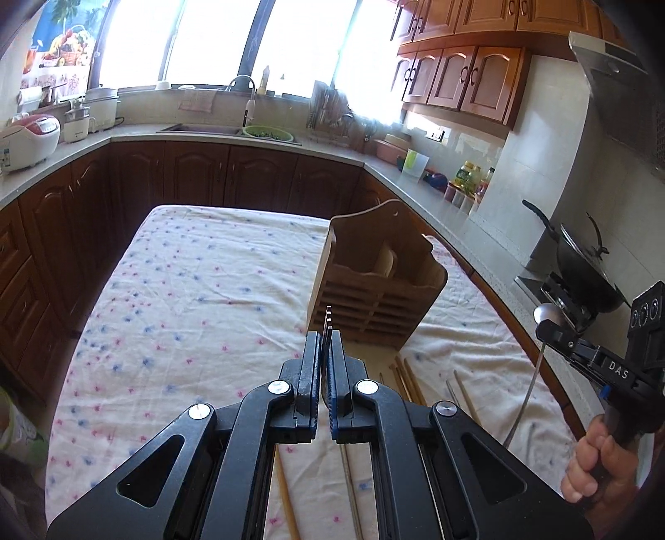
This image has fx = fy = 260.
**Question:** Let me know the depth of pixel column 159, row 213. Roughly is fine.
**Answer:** The depth is 47 centimetres.

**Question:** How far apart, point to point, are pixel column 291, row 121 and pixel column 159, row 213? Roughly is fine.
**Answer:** Roughly 140 centimetres.

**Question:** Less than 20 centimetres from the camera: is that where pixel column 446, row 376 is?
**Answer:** Nope

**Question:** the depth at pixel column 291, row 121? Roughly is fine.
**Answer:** Looks like 153 centimetres.

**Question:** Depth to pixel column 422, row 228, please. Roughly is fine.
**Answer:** The camera is 84 centimetres from pixel column 422, row 228.

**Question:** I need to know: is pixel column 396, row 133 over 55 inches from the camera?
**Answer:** Yep

